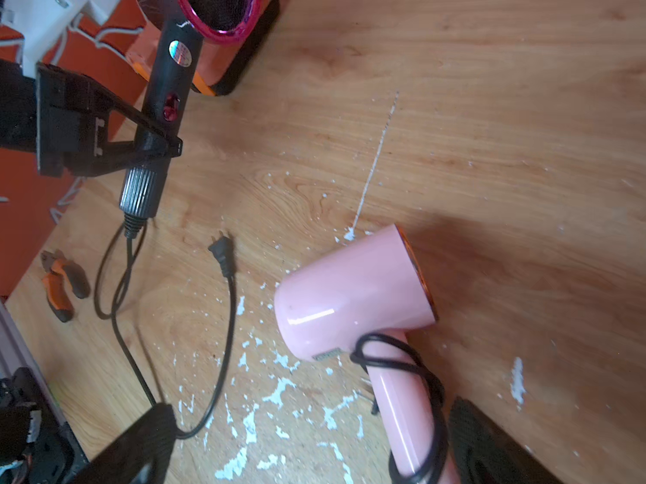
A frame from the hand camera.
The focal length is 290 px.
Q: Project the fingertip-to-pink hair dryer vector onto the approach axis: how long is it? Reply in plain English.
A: 4.1 inches along the approach axis.
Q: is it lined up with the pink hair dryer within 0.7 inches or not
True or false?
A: false
